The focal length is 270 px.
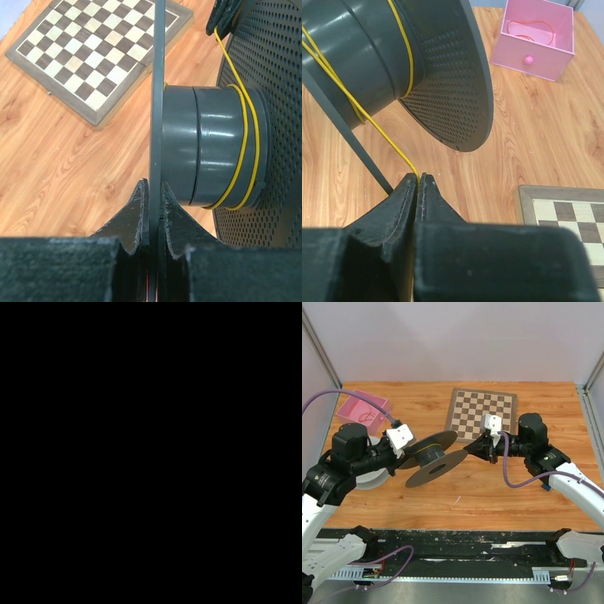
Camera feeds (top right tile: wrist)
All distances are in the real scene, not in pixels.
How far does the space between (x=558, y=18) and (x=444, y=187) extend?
1.639ft

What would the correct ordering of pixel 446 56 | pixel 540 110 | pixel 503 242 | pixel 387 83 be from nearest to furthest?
pixel 503 242 → pixel 446 56 → pixel 387 83 → pixel 540 110

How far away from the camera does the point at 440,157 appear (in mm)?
453

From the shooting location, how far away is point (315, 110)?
0.446 m

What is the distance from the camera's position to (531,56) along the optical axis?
559 mm

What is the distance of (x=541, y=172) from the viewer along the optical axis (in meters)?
0.479

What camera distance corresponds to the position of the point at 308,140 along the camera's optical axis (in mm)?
417

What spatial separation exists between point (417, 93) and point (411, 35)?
0.047 m

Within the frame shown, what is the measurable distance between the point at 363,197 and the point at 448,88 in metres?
0.292

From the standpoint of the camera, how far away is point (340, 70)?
0.136 m

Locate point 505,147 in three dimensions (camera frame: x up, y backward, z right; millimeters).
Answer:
(6, -490, 92)

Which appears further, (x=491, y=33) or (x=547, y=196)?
(x=491, y=33)

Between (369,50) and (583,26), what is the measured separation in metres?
0.757

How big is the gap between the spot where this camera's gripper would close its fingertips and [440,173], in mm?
291

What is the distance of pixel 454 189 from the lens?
0.430m

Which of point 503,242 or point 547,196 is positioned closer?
point 503,242

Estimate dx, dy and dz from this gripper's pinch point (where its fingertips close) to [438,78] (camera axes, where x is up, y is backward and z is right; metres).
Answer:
(0.059, -0.006, 0.012)

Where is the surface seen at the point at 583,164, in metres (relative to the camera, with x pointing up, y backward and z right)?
(-0.025, -0.506, 0.232)

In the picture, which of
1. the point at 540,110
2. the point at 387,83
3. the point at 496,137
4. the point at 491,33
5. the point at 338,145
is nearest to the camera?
the point at 387,83

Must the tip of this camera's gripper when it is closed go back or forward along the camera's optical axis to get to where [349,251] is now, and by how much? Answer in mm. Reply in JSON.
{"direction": "back", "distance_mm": 108}

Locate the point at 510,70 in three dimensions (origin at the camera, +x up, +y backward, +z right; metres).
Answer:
(0.174, -0.594, 0.122)

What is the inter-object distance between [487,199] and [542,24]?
475mm

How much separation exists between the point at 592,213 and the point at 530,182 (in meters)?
0.100

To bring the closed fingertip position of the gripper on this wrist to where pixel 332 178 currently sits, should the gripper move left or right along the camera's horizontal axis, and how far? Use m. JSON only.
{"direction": "left", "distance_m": 0.163}

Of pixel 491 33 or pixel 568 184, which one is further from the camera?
pixel 491 33

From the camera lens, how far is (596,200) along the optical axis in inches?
17.56

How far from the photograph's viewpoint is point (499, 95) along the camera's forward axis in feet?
1.806
